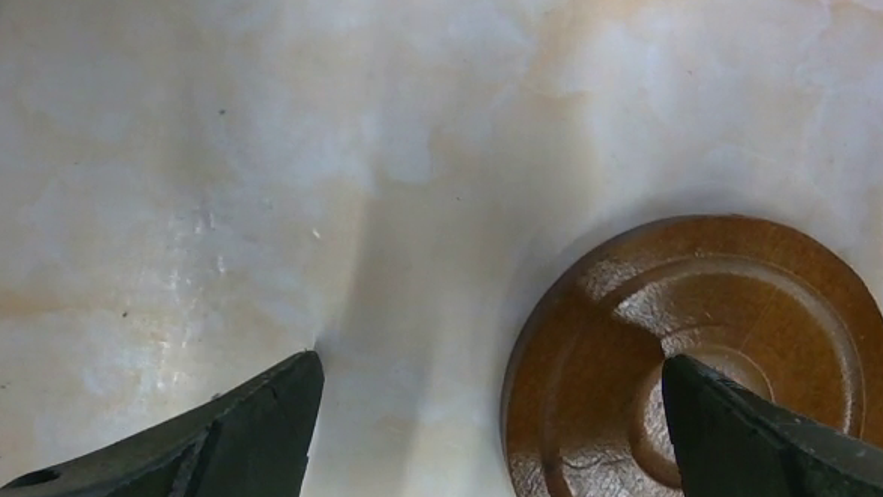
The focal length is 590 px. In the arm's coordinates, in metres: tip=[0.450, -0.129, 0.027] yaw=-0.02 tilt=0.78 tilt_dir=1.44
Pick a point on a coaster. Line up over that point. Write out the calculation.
Coaster: at (733, 292)
Where the gripper would land: (489, 363)
Gap right in the image ≈ 0.064 m
Gap up in the image ≈ 0.018 m
Image right, in the arm's axes = (cos(yaw), sin(yaw)) = (cos(-0.02), sin(-0.02)) = (1.000, -0.020)
Image up, in the arm's axes = (-sin(yaw), cos(yaw)) = (0.020, 1.000)
Move = gap right × image right + gap up × image up = 0.064 × (1.000, -0.020) + 0.018 × (0.020, 1.000) = (0.064, 0.017) m
New position = tip + move = (0.450, -0.129) + (0.064, 0.017) = (0.514, -0.112) m
Distance to move = √(0.064² + 0.017²) = 0.066 m
Already lined up (within 0.02 m)? 0.066 ≥ 0.02, so no
